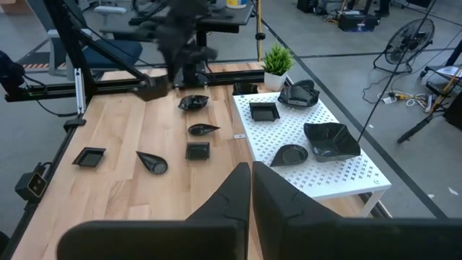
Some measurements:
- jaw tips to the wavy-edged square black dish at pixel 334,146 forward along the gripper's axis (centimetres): 29.9
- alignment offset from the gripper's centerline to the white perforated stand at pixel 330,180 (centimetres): right 16.6; down 16.7
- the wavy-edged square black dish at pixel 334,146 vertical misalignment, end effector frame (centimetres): down 12.3
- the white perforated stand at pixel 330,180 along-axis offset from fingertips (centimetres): 25.5
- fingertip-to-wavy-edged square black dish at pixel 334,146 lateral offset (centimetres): right 18.3
